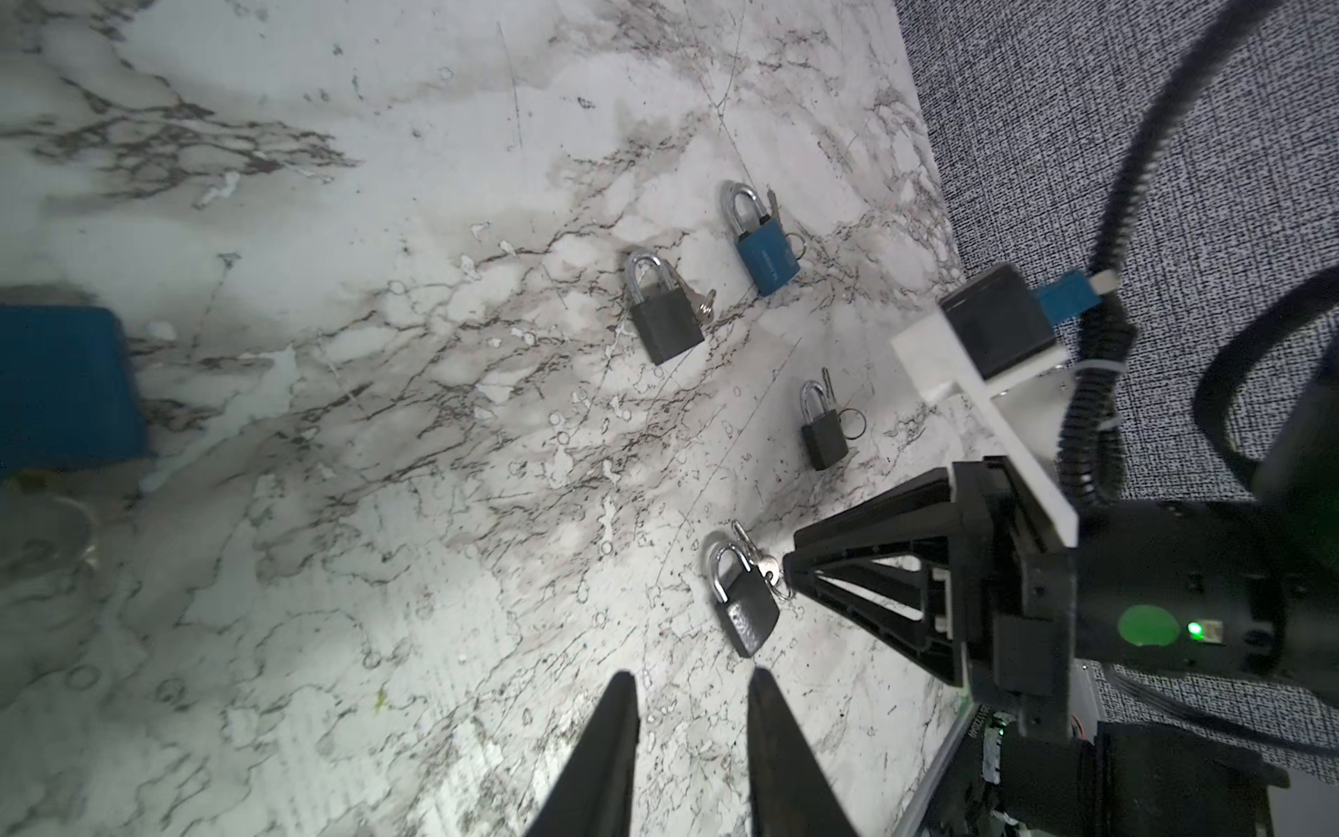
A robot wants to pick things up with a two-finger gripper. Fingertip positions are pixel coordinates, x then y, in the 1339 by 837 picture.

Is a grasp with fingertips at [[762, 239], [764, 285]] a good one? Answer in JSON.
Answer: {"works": false, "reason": "too_narrow"}

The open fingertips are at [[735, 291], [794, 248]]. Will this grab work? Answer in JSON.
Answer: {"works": true}

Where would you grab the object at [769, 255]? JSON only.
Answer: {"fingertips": [[758, 209], [768, 316]]}

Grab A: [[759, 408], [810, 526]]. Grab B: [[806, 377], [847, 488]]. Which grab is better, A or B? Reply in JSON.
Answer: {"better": "B", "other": "misses"}

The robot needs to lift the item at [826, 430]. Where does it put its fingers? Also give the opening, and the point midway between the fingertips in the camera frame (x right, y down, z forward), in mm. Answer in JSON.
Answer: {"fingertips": [[800, 389], [838, 490]], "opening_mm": 67, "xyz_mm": [83, 6, 300]}

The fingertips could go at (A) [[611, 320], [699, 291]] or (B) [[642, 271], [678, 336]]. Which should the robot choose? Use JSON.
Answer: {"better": "A", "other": "too_narrow"}

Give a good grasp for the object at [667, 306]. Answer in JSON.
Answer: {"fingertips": [[621, 233], [697, 370]]}

